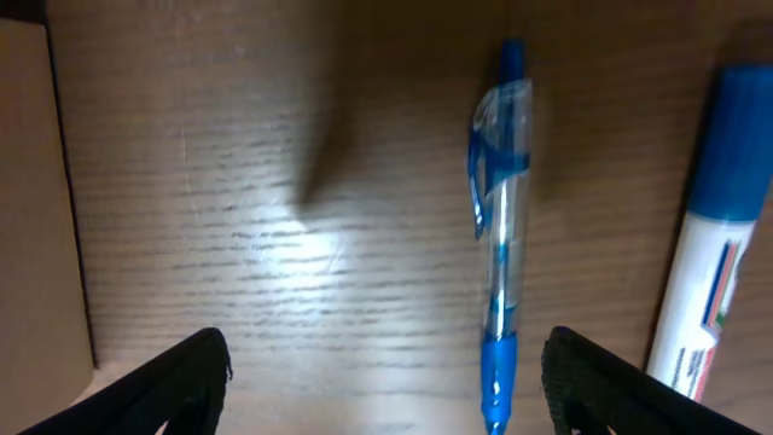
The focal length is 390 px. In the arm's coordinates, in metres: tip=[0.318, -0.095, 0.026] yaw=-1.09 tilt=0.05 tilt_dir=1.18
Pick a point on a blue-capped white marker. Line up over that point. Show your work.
Blue-capped white marker: pixel (708, 261)
Going straight down, the gripper lands at: (386, 274)
Offset right in the image ≈ 0.090 m
Offset up in the image ≈ 0.016 m
Image right, in the arm's axes = (cos(yaw), sin(yaw)) = (cos(-1.09), sin(-1.09)) = (0.462, -0.887)
Image up, in the arm's axes = (-sin(yaw), cos(yaw)) = (0.887, 0.462)
Move = offset right * image right + offset up * image up = 0.090 * (0.462, -0.887) + 0.016 * (0.887, 0.462) = (0.056, -0.072) m
Target = tip + move = (0.318, -0.095) + (0.056, -0.072) = (0.374, -0.167) m
Distance to move = sqrt(0.056^2 + (-0.072)^2) = 0.091 m
Lined up already (within 0.02 m)? 0.091 >= 0.02, so no
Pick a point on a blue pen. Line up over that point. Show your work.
Blue pen: pixel (495, 242)
Going straight down, the gripper lands at: (386, 274)
Offset right in the image ≈ 0.032 m
Offset up in the image ≈ 0.017 m
Image right, in the arm's axes = (cos(yaw), sin(yaw)) = (cos(-1.09), sin(-1.09)) = (0.462, -0.887)
Image up, in the arm's axes = (-sin(yaw), cos(yaw)) = (0.887, 0.462)
Move = offset right * image right + offset up * image up = 0.032 * (0.462, -0.887) + 0.017 * (0.887, 0.462) = (0.030, -0.021) m
Target = tip + move = (0.318, -0.095) + (0.030, -0.021) = (0.348, -0.116) m
Distance to move = sqrt(0.030^2 + (-0.021)^2) = 0.037 m
Lined up already (within 0.02 m)? 0.037 >= 0.02, so no
